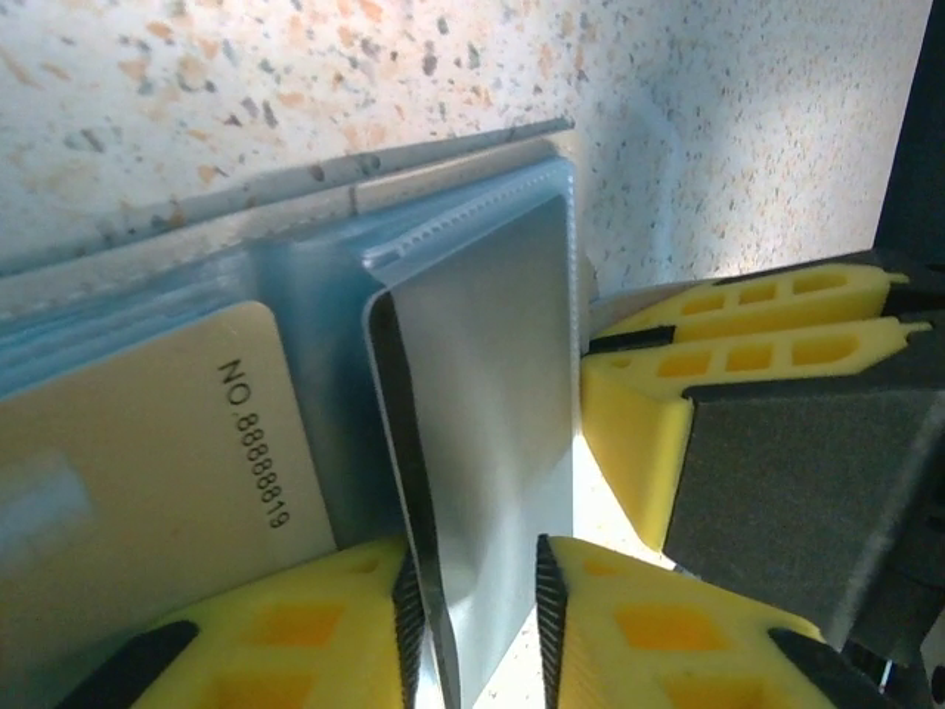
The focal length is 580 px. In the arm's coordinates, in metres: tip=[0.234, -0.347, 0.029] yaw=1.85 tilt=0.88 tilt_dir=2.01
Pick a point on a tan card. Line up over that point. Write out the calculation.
Tan card: pixel (133, 473)
Going straight down, the gripper lands at: (469, 558)
Error right in the image: about -0.042 m
Error up in the image: about 0.032 m
Image right, in the arm's axes = (cos(yaw), sin(yaw)) = (cos(1.85), sin(1.85)) = (-0.276, 0.961)
Image up, in the arm's axes = (-sin(yaw), cos(yaw)) = (-0.961, -0.276)
Move = error right * image right + error up * image up = -0.042 * (-0.276, 0.961) + 0.032 * (-0.961, -0.276) = (-0.019, -0.049) m
Target = tip + move = (0.234, -0.347) + (-0.019, -0.049) = (0.215, -0.396) m
Length of the move = sqrt((-0.019)^2 + (-0.049)^2) = 0.053 m
Lined up before the move (within 0.02 m)? 0.053 >= 0.02, so no
